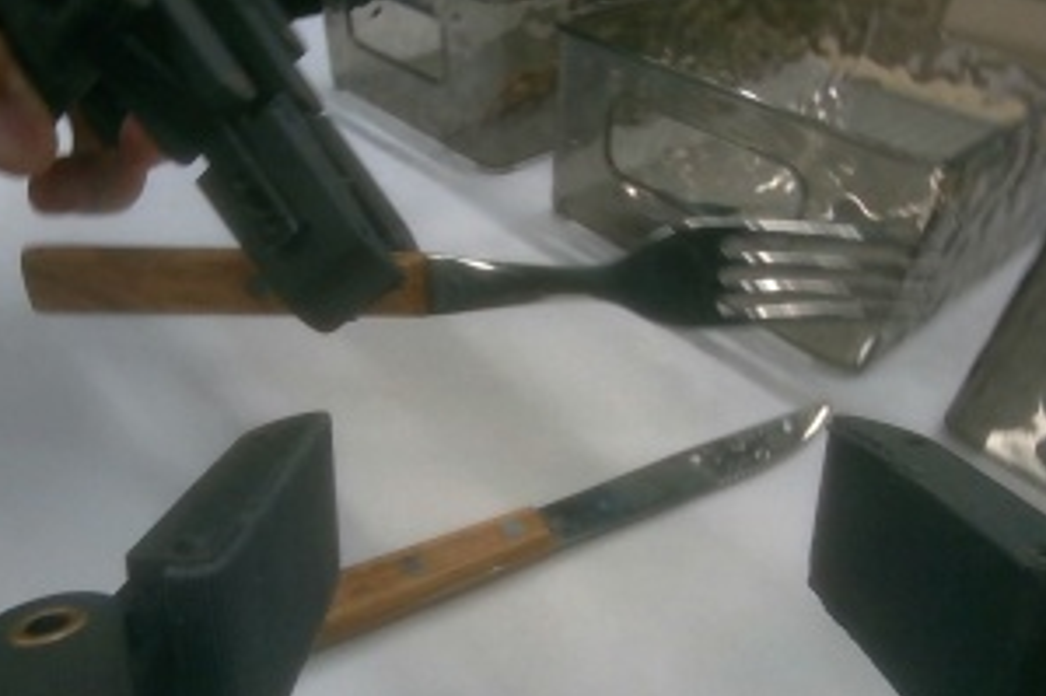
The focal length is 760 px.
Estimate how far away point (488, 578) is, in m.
0.19
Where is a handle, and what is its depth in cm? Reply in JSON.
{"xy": [390, 585], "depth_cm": 17.7}
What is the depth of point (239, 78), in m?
0.14
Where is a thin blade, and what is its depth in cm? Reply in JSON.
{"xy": [711, 466], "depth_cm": 22.1}
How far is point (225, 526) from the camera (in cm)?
7.1
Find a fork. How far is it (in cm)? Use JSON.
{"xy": [722, 271], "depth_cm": 17.4}
